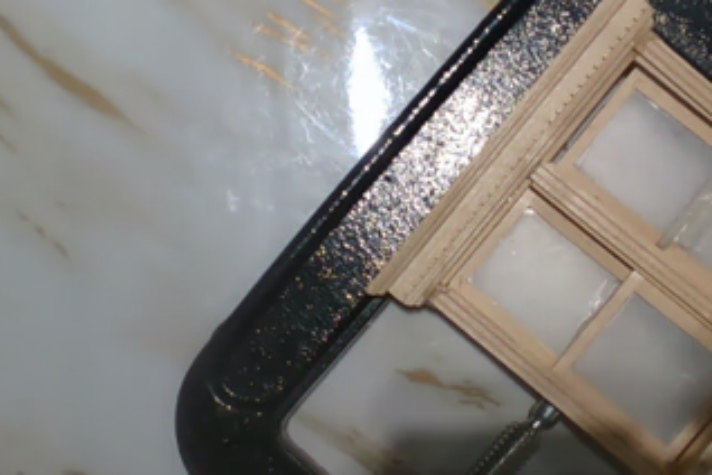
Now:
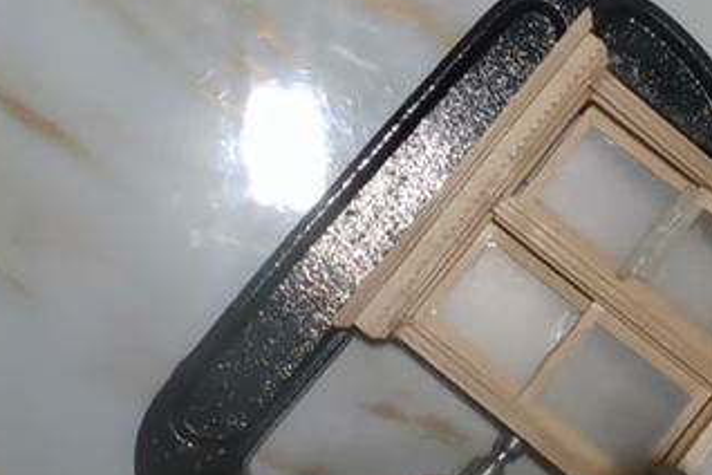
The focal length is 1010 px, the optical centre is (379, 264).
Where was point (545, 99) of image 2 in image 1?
[586, 62]
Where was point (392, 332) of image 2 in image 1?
[427, 300]
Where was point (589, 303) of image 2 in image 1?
[629, 272]
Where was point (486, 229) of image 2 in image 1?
[524, 196]
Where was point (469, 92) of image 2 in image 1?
[508, 55]
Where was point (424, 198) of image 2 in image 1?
[461, 164]
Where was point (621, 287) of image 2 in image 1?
[661, 257]
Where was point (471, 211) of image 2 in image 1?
[508, 178]
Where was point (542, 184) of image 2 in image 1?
[582, 150]
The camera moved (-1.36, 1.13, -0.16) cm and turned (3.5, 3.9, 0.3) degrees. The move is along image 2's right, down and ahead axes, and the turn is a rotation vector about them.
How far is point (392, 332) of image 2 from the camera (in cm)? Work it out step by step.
Same point in image 1: (427, 300)
Lens distortion: small
Corrected for the turn = (427, 300) rotated by (-3.5, -3.9, -0.3) degrees = (359, 362)
Disparity in x = 359 − 392 = -33 px
Pixels from centre = 359 − 379 = -20 px
Depth = (focal length × move right − pixels from centre × move ahead) ÷ disparity = (1010 × (-1.36) − (-20) × (-0.16)) ÷ (-33) = (-1373.6 − 3.2) ÷ (-33) = -1376.8 ÷ (-33) = 41.7 cm
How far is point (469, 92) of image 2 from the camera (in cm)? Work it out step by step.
Same point in image 1: (508, 55)
Lens distortion: small
Corrected for the turn = (508, 55) rotated by (-3.5, -3.9, -0.3) degrees = (437, 119)
Disparity in x = 437 − 469 = -32 px
Pixels from centre = 437 − 379 = 58 px
Depth = (focal length × move right − pixels from centre × move ahead) ÷ disparity = (1010 × (-1.36) − 58 × (-0.16)) ÷ (-32) = (-1373.6 − (-9.28)) ÷ (-32) = -1364.32 ÷ (-32) = 42.6 cm
